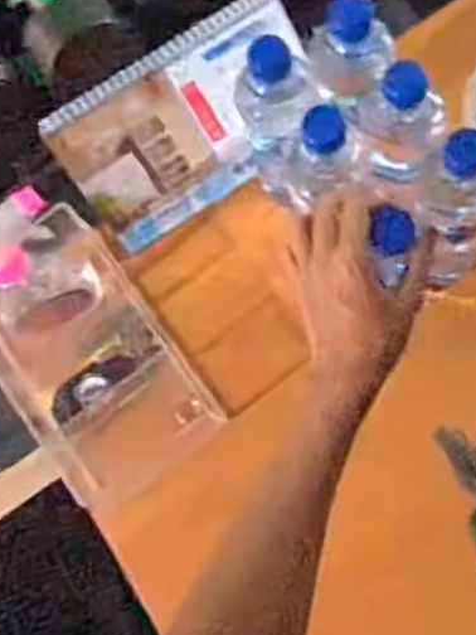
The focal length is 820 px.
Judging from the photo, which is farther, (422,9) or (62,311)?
(422,9)

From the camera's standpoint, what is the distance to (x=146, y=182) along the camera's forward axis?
79.9 cm

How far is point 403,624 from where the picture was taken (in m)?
0.70

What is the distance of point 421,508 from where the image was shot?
0.72 metres

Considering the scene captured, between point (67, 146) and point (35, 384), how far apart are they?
0.23 m

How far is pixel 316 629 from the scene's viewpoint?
2.320 feet

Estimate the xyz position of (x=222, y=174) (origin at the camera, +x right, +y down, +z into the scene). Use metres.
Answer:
(-0.014, -0.141, 0.810)

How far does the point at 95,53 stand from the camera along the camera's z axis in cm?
73.4

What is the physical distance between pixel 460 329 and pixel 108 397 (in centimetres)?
32.7

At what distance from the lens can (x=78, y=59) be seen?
729mm

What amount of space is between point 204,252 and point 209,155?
0.10 m

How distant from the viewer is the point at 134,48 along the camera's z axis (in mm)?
746

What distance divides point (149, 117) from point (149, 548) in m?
0.38

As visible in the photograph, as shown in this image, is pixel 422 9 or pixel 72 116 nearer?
pixel 72 116

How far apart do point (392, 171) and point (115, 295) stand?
301 millimetres

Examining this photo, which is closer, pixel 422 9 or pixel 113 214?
pixel 113 214

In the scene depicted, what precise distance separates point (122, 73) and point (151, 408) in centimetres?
30.4

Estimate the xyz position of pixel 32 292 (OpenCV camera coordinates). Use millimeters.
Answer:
(-175, -22, 742)

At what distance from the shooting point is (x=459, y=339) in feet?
2.43

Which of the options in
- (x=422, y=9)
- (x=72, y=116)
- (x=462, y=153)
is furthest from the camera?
(x=422, y=9)

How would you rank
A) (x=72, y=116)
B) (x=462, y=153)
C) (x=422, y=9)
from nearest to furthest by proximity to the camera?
(x=462, y=153)
(x=72, y=116)
(x=422, y=9)

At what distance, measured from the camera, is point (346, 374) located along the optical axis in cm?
50.2

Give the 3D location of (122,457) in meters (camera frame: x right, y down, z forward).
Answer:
(-0.101, 0.125, 0.768)
